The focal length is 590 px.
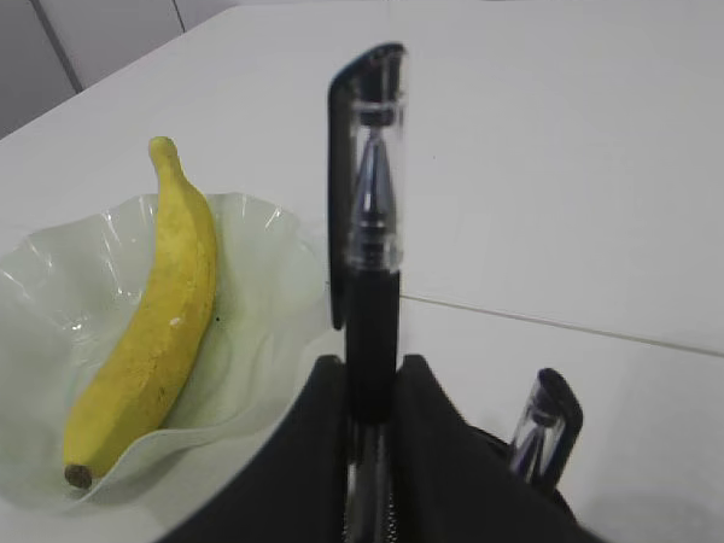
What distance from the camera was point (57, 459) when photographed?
0.998 feet

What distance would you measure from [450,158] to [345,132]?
40.5cm

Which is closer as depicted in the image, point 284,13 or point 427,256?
point 427,256

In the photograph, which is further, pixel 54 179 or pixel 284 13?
pixel 284 13

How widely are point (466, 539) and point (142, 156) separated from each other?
0.592 meters

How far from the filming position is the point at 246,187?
50.6cm

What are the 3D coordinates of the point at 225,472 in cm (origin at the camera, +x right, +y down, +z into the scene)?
(-6.5, 9.5, 28.7)

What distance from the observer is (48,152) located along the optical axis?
0.638 m

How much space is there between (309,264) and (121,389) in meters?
0.110

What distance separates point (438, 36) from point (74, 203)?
1.494ft

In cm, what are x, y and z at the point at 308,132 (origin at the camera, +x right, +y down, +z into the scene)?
(-5.2, -13.5, 57.0)

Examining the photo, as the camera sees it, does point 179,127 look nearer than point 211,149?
No

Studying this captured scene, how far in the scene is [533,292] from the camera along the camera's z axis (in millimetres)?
348

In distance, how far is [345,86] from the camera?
0.301ft

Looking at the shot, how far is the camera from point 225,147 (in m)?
0.573

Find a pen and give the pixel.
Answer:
(368, 223)

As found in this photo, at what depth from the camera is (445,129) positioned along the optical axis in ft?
1.728

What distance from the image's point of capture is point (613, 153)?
448 mm
